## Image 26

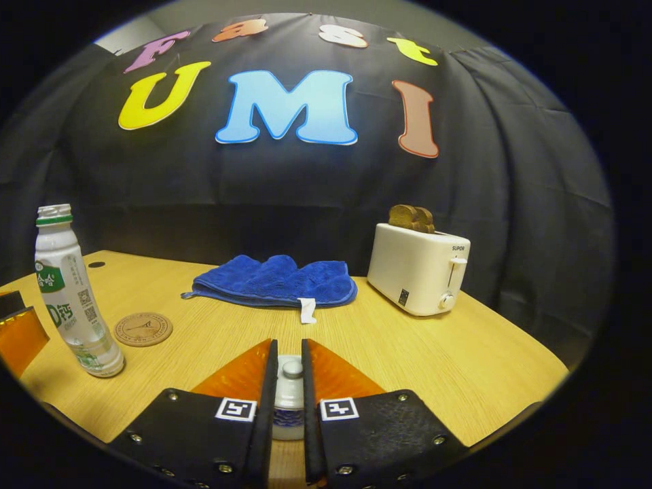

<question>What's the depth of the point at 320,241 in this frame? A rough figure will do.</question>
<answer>~57 centimetres</answer>
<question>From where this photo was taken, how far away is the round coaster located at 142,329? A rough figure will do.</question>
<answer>~19 centimetres</answer>
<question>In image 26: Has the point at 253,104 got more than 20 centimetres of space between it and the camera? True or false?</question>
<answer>true</answer>
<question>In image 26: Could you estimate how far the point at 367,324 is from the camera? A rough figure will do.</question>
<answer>~32 centimetres</answer>
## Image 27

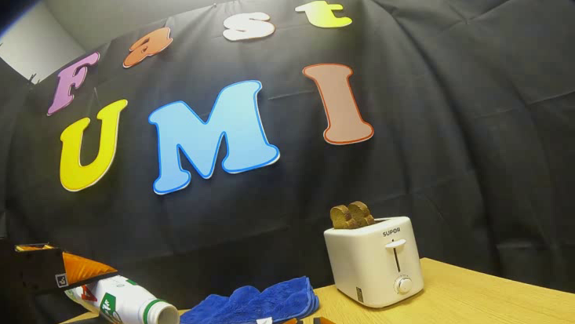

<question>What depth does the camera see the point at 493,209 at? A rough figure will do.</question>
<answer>~46 centimetres</answer>
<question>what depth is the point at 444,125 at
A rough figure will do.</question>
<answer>~62 centimetres</answer>
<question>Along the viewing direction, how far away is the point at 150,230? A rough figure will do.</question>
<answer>~61 centimetres</answer>
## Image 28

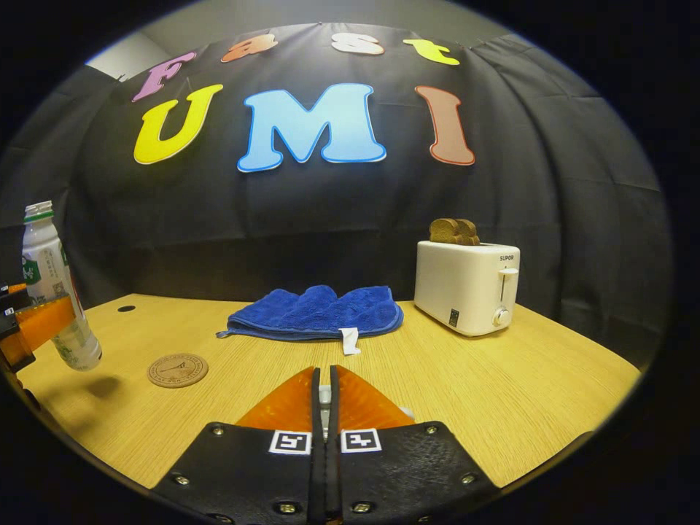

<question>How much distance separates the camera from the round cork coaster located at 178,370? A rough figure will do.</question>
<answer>~21 centimetres</answer>
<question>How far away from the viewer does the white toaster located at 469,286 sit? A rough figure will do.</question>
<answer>~33 centimetres</answer>
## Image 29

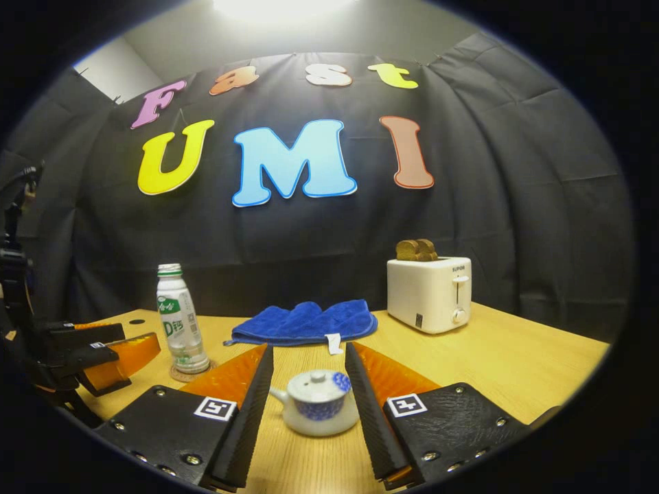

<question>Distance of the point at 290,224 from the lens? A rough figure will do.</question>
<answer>~62 centimetres</answer>
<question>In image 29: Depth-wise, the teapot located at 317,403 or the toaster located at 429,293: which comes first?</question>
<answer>the teapot</answer>
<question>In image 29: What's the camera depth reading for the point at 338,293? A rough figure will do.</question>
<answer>~63 centimetres</answer>
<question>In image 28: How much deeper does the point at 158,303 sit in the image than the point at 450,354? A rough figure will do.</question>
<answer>~18 centimetres</answer>
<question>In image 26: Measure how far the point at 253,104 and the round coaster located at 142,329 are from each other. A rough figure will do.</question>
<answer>~65 centimetres</answer>
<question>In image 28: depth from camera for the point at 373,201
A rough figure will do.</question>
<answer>~56 centimetres</answer>
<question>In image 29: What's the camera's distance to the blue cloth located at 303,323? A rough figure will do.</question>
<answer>~43 centimetres</answer>
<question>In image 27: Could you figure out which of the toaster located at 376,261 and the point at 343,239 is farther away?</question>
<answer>the point at 343,239</answer>
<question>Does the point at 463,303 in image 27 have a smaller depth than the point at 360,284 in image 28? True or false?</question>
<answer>true</answer>
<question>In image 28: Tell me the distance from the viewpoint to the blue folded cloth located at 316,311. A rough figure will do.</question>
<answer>~38 centimetres</answer>
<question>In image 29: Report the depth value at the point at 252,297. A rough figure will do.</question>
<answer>~60 centimetres</answer>
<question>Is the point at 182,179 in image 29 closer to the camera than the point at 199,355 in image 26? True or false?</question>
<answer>false</answer>
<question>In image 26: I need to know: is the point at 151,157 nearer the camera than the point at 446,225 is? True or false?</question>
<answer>true</answer>
